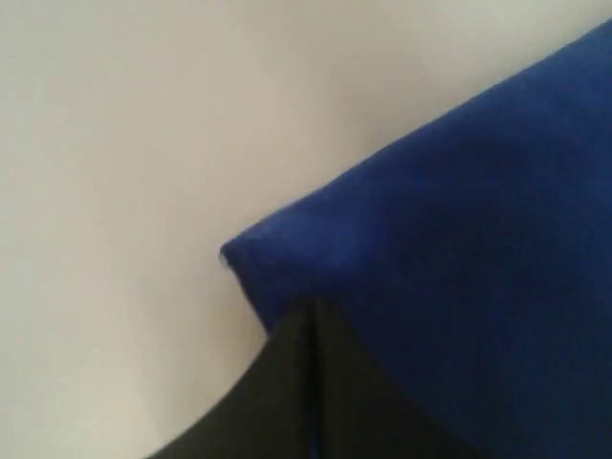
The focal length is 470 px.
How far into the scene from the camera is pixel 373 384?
0.078m

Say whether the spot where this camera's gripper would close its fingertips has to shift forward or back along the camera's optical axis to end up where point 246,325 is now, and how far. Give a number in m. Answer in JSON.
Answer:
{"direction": "forward", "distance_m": 0.047}

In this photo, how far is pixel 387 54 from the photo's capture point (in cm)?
20.1

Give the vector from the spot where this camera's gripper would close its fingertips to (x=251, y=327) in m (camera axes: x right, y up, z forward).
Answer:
(-0.021, -0.010, 0.046)

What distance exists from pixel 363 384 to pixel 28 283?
144 millimetres

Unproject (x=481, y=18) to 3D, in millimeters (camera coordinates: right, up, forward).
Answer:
(77, 82, 206)

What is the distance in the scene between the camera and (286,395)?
2.95 inches

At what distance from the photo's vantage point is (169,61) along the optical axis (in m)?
0.202

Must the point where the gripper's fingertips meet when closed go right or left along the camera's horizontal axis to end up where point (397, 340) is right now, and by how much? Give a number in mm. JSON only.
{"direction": "right", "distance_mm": 29}

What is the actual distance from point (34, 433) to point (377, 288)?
123 mm

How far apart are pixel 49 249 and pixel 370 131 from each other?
13.0 centimetres

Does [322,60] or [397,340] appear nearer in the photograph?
[397,340]

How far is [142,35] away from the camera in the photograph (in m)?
0.206

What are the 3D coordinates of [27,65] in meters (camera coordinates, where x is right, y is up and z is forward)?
(-0.118, 0.061, 0.202)

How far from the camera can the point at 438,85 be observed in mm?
196

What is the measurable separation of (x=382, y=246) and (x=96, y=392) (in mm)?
110

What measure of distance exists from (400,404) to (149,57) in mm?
180

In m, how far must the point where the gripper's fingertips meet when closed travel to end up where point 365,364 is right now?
0.036

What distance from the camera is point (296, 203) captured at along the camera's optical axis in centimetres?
17.5

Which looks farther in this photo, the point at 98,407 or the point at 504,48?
the point at 504,48

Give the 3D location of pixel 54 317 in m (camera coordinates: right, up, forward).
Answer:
(-0.088, -0.039, 0.168)

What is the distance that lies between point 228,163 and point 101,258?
0.059 meters

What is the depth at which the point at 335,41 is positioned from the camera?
204 mm

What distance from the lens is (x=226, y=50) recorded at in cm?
20.3
